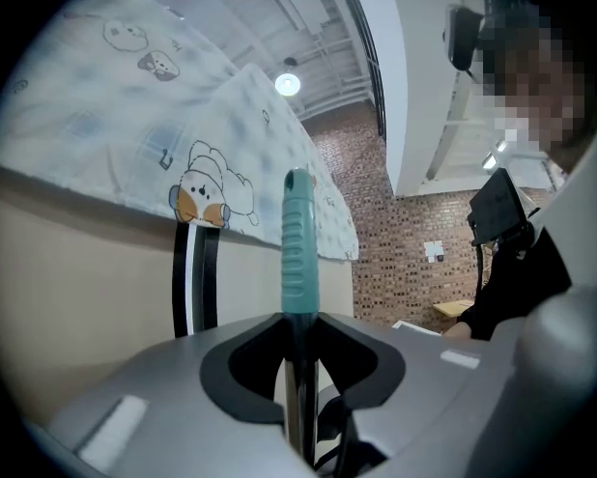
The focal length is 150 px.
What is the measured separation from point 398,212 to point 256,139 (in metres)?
2.69

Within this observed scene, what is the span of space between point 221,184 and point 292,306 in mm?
135

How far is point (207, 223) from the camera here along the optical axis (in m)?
0.12

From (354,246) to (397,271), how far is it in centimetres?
182.8

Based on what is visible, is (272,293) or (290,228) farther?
(272,293)

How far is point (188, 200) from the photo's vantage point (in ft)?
0.34

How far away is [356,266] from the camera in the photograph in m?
2.36

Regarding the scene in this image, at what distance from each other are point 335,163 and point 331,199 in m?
2.85

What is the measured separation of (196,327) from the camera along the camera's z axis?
0.11m

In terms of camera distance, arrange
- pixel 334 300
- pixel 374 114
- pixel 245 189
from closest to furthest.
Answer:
1. pixel 245 189
2. pixel 334 300
3. pixel 374 114

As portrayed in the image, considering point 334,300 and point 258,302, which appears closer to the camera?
point 258,302

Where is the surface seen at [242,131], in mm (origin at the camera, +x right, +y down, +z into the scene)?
(-76, -148, 168)

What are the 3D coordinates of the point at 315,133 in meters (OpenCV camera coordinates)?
(0.444, -2.779, 3.341)

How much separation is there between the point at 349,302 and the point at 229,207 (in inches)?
30.18

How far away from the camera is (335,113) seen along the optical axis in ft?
10.58

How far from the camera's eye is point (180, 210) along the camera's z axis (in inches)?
3.85

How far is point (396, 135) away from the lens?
1.27 meters

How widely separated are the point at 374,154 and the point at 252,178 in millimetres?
3307

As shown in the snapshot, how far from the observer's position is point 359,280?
2293mm

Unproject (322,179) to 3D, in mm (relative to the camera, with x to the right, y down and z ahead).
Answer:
(88, -224, 518)

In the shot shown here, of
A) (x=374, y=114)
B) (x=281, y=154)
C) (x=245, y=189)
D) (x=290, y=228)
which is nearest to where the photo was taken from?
(x=290, y=228)

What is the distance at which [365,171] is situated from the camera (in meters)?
2.60

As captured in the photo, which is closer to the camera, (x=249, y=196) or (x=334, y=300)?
(x=249, y=196)
